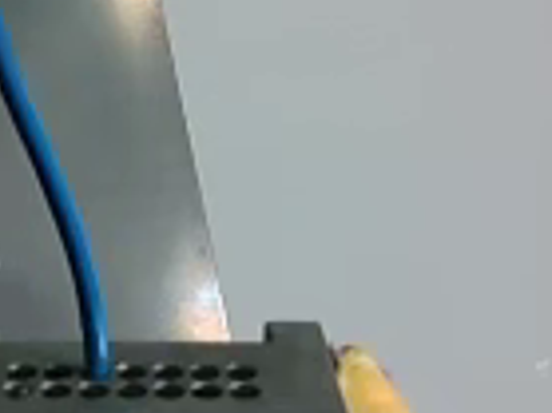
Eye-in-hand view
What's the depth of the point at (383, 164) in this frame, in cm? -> 29.3 cm.
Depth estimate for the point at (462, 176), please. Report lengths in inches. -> 11.8 in.
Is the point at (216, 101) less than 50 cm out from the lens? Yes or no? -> Yes.
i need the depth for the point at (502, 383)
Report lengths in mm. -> 300 mm.
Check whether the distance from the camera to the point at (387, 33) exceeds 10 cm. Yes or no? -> Yes.
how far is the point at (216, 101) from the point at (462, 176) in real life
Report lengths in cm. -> 6.5 cm.
